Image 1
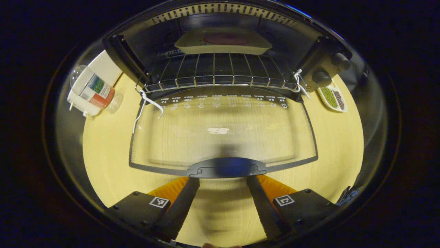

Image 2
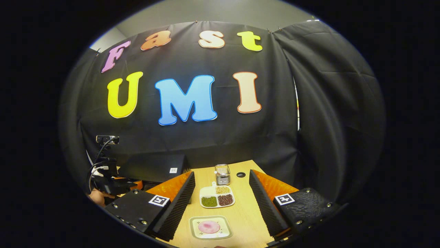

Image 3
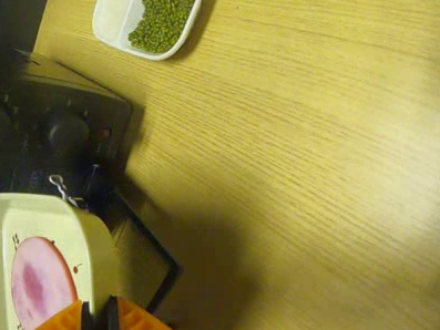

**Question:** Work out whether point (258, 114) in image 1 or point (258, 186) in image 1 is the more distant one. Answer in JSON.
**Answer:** {"estimate": "point (258, 114) in image 1"}

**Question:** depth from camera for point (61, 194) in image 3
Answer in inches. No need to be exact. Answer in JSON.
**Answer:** {"estimate_in": 11}

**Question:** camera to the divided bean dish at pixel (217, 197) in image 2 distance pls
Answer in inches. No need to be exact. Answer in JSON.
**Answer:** {"estimate_in": 16}

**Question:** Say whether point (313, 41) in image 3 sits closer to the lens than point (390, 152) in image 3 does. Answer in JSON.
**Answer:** {"estimate": false}

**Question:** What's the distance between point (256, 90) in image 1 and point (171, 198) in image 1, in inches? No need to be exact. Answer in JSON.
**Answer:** {"estimate_in": 8}

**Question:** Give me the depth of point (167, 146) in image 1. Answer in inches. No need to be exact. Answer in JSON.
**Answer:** {"estimate_in": 6}

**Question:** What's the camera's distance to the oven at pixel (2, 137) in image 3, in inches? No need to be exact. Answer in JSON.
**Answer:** {"estimate_in": 8}

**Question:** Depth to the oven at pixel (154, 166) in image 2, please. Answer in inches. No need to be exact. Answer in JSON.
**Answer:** {"estimate_in": 15}

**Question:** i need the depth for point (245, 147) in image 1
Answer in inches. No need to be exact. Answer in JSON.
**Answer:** {"estimate_in": 6}

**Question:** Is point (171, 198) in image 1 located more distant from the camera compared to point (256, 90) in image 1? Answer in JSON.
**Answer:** {"estimate": false}

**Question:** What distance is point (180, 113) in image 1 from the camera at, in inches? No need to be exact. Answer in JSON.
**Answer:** {"estimate_in": 7}

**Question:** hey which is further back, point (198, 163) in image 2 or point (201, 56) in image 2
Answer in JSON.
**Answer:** {"estimate": "point (198, 163) in image 2"}

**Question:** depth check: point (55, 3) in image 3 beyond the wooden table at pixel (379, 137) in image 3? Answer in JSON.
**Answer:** {"estimate": true}

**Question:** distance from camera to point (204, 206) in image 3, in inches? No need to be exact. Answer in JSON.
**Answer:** {"estimate_in": 10}

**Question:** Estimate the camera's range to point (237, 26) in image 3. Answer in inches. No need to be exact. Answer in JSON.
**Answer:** {"estimate_in": 10}

